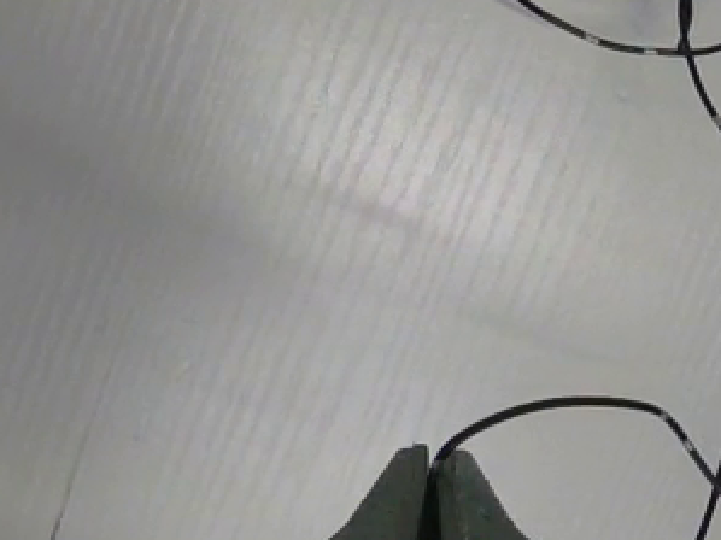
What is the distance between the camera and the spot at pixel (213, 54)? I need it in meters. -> About 0.20 meters.
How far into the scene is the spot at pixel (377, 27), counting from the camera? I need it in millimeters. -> About 207 millimeters.
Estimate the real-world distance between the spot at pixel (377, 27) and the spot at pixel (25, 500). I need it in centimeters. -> Roughly 13 centimeters in a straight line.
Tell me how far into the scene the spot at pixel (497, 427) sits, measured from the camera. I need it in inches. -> 9 inches or so.
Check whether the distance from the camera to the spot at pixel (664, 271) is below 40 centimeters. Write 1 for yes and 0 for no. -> 1
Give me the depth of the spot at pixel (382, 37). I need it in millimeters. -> 208 millimeters or so.
